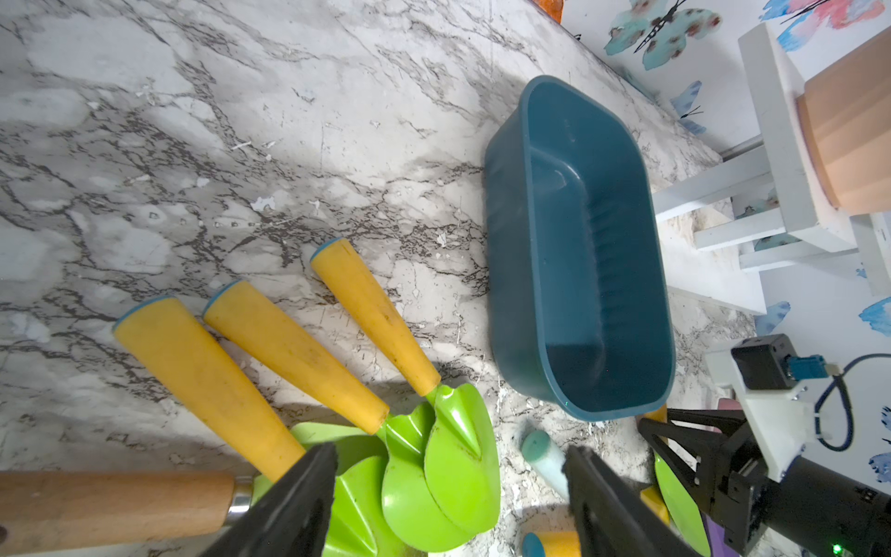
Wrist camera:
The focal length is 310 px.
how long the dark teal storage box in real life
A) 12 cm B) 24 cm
B) 24 cm
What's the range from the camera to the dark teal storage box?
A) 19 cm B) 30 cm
B) 30 cm
